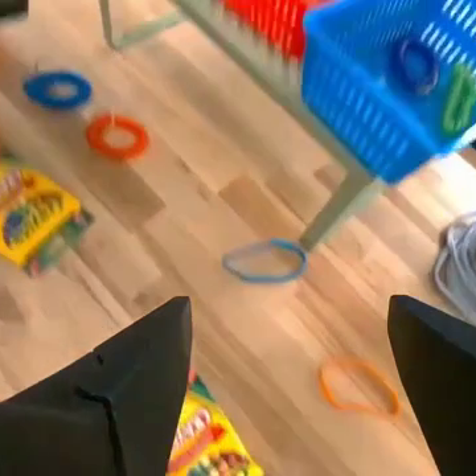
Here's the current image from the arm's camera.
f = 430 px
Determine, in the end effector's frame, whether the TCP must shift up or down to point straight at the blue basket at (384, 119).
up

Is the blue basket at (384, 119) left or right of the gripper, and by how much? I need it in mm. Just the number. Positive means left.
-60

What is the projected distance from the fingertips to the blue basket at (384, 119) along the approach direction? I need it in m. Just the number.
0.151

